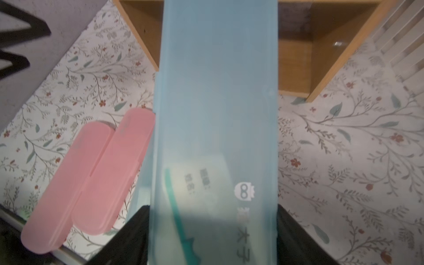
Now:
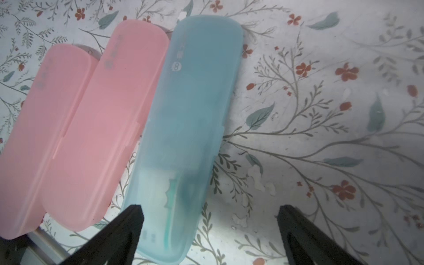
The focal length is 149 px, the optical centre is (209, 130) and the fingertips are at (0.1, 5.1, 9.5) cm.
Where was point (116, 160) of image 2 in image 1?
[124, 187]
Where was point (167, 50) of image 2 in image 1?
[155, 123]
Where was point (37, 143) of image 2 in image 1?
[71, 183]
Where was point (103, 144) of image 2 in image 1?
[116, 177]
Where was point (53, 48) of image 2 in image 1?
[85, 125]
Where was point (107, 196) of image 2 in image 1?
[116, 211]
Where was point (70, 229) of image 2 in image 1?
[88, 239]
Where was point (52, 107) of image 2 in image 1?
[83, 160]
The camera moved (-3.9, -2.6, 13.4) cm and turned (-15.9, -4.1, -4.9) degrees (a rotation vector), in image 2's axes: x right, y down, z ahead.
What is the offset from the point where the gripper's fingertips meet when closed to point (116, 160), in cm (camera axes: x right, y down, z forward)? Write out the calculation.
Match in image 1: (124, 187)
Lens distortion: small, but non-square pixels can throw off triangulation
Depth ≈ 15.3 cm
Right of the camera ≈ -9.6 cm
Down from the camera ≈ 2.8 cm
Offset = (right, down, depth) − fingertips = (-9.6, 2.8, 15.3) − (0.1, 5.1, 9.5) = (-9.7, -2.3, 5.8) cm
Would closing now pinch that exact spot? no
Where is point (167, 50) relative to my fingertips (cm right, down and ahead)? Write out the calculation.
Match in image 1: (155, 123)
Lens distortion: small, but non-square pixels can throw off triangulation
Depth ≈ 15.9 cm
Right of the camera ≈ -4.6 cm
Down from the camera ≈ -8.1 cm
Offset = (right, down, depth) − fingertips = (-4.6, -8.1, 15.9) − (0.1, 5.1, 9.5) = (-4.7, -13.2, 6.4) cm
Would closing now pinch that exact spot? no
